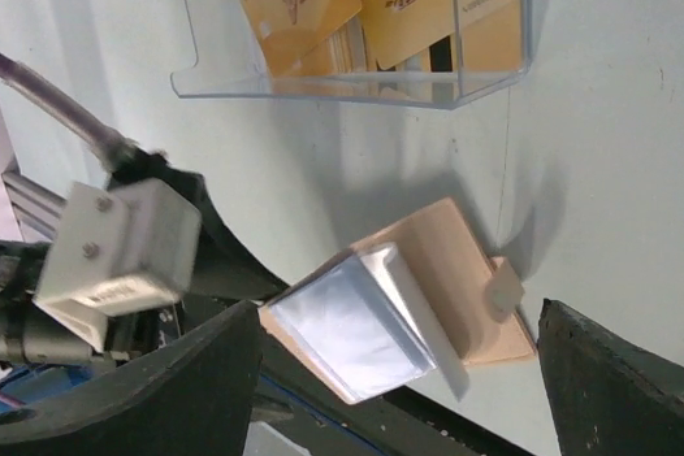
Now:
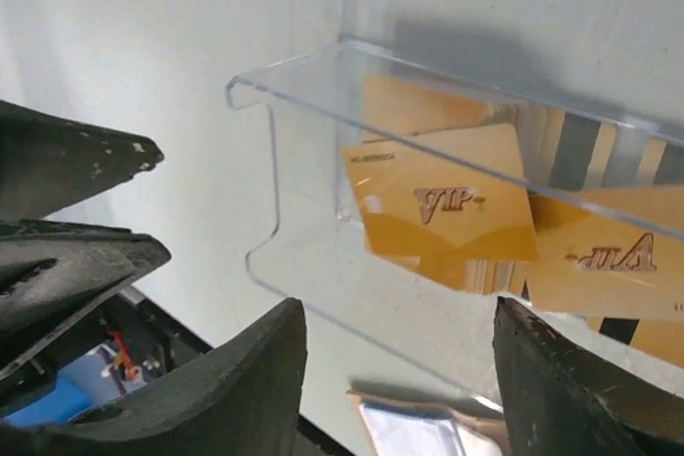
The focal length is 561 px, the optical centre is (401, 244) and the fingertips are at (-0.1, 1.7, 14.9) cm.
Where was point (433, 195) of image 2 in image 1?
out of view
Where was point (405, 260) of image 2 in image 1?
[292, 70]
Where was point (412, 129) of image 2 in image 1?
out of view
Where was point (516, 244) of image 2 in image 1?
[348, 2]
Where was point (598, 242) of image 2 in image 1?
out of view
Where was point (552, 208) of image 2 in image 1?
out of view
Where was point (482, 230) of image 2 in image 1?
[325, 3]
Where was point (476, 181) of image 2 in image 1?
out of view
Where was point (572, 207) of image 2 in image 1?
out of view
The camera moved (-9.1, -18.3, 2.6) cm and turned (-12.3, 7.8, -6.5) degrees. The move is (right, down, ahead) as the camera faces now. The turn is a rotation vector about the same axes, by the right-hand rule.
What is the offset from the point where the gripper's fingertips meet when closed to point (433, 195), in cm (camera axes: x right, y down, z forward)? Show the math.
Match in image 1: out of view, so can't triangulate
Depth ~ 22.8 cm
Right of the camera = (x - centre x) * depth / focal length = (433 - 401) * 22.8 / 561 = 1.3 cm
Down from the camera = (y - centre y) * depth / focal length = (195 - 244) * 22.8 / 561 = -2.0 cm
Offset = (right, down, depth) - fingertips = (1.3, -2.0, 22.8) - (-0.1, 1.7, 14.9) = (1.4, -3.7, 7.9) cm
If I closed now, would that point be between the fingertips? no
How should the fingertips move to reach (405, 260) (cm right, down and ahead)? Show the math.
Match in image 1: (292, 70)
Lens distortion: small
With the camera's turn undone = (292, 70) rotated by (12.3, -7.8, 6.5) degrees = (225, -102)
Shift in y = -102 - 260 = -362 px
Pixels from centre = -102 - 244 = -346 px
Depth = (focal length * move down - pixels from centre * move ahead) / shift = (561 * (-18.3) - (-346) * 2.6) / (-362) = (-10266.3 - (-899.6)) / (-362) = -9366.7 / (-362) = 25.9 cm
Right of the camera = (x - centre x) * depth / focal length = (405 - 401) * 25.9 / 561 = 0.2 cm
Down from the camera = (y - centre y) * depth / focal length = (260 - 244) * 25.9 / 561 = 0.7 cm
Offset = (right, down, depth) - fingertips = (0.2, 0.7, 25.9) - (-0.1, 1.7, 14.9) = (0.3, -1.0, 11.0) cm
If I closed now, would that point be between the fingertips? no
